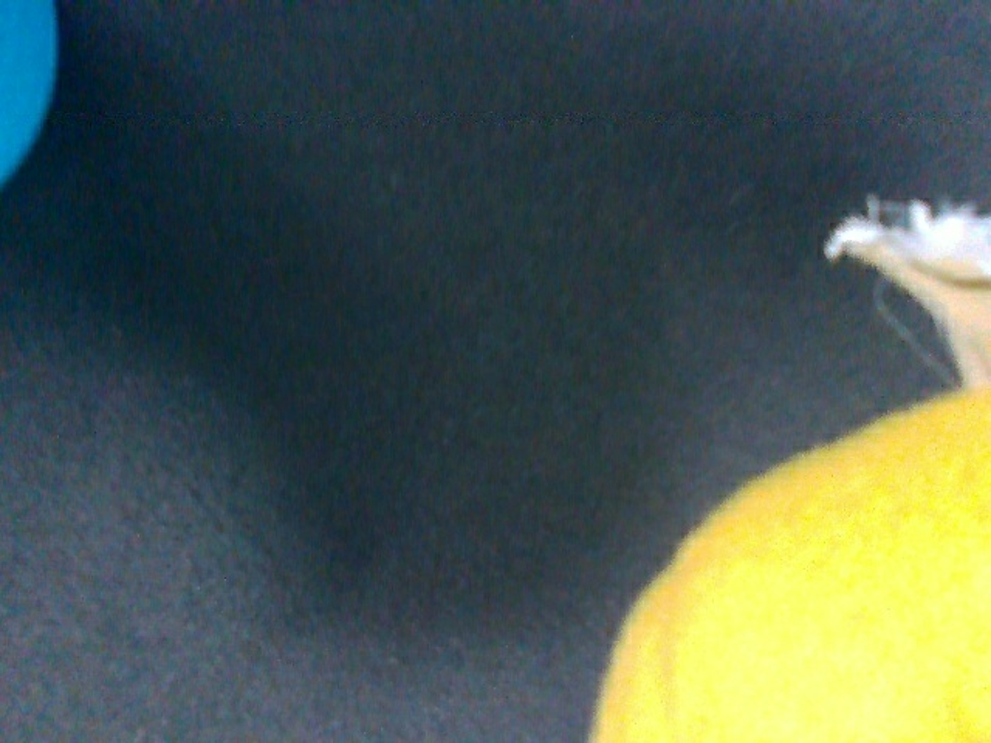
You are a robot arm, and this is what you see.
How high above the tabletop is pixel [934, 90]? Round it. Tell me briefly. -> Its height is 0 centimeters.
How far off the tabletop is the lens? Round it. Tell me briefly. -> The camera is at 14 centimeters.
